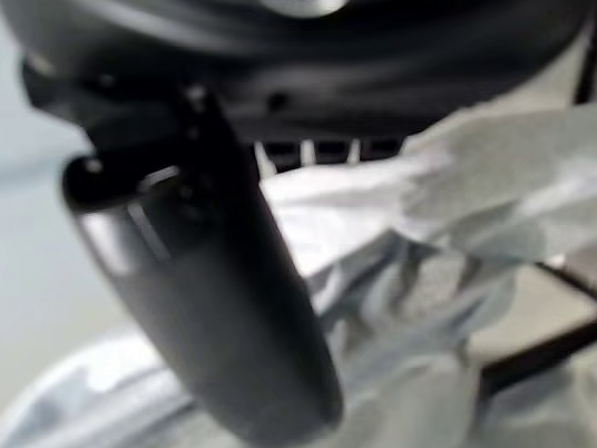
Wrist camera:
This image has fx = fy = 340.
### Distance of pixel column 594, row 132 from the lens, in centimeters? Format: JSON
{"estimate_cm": 16.0}

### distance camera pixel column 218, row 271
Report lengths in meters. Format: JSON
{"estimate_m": 0.068}

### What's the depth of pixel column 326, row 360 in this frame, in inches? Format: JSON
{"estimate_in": 3.6}

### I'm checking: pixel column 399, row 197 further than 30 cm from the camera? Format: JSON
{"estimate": false}

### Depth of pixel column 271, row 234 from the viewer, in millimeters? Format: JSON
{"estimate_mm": 76}

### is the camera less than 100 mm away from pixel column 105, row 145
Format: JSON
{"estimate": true}

